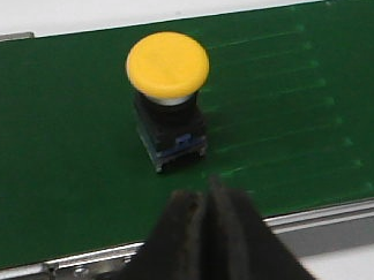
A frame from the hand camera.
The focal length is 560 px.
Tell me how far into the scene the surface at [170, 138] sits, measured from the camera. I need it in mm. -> about 287 millimetres
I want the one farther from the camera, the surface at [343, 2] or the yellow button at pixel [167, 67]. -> the surface at [343, 2]
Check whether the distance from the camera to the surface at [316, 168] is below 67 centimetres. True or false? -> true
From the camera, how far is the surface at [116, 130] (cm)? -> about 32.7 centimetres
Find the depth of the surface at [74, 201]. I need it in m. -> about 0.305 metres
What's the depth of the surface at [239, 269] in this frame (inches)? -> about 3.4 inches
